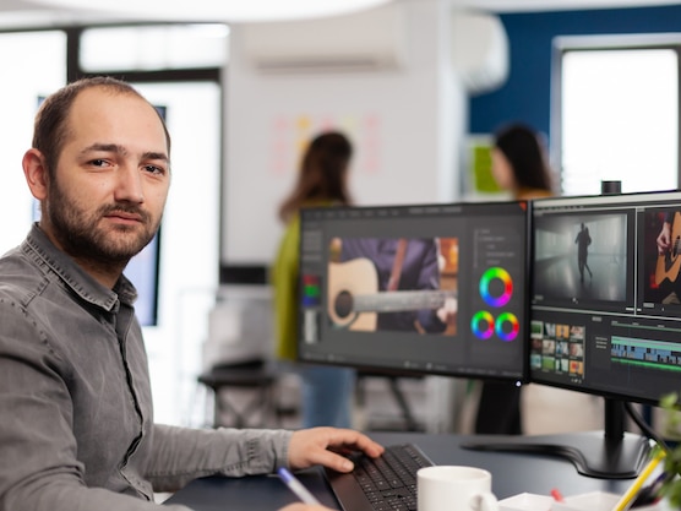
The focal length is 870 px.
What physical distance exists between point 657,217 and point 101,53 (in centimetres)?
458

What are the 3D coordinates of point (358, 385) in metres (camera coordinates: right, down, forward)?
(0.09, 0.66, 4.40)

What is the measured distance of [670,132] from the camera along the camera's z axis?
17.3 feet

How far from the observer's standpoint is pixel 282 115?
186 inches

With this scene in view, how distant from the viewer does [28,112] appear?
5368 mm

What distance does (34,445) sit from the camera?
98cm

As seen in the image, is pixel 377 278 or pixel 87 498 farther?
pixel 377 278

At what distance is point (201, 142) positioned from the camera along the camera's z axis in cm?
517

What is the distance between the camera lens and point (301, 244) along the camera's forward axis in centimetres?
190

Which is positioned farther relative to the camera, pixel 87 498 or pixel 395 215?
pixel 395 215

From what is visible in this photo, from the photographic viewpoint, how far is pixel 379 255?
5.89ft

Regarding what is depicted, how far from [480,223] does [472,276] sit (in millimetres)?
103

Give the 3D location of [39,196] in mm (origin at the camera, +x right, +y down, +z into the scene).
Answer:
(-457, -89, 1310)

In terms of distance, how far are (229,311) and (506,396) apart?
65.6 inches

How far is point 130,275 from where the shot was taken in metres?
4.22

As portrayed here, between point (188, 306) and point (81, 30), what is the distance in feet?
5.98

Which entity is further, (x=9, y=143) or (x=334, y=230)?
(x=9, y=143)

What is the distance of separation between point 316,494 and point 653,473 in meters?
0.56

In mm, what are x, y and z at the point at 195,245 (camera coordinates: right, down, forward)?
(-874, -59, 5211)

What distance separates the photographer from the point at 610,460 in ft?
5.02

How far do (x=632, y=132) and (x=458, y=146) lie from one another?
107 centimetres

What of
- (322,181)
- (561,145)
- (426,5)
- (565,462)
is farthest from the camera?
(561,145)

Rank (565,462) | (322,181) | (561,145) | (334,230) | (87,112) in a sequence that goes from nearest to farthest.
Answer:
(87,112), (565,462), (334,230), (322,181), (561,145)
